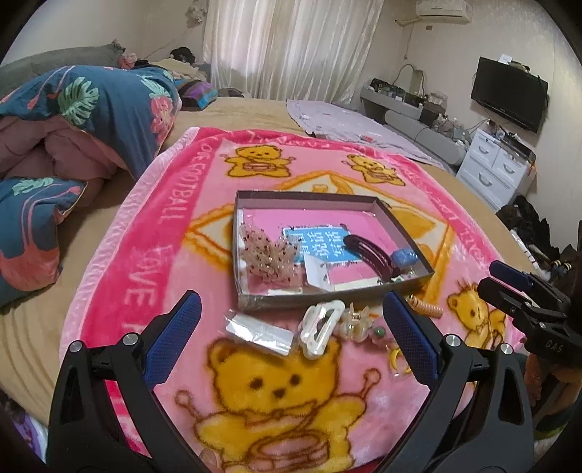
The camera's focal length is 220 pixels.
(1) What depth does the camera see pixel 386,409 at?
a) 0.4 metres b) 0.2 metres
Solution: b
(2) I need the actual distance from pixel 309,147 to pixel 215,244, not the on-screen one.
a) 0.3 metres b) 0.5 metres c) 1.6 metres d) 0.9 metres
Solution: b
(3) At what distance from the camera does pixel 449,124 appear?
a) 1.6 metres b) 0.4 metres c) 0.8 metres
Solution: a
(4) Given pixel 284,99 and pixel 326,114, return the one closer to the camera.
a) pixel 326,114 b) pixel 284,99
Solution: a
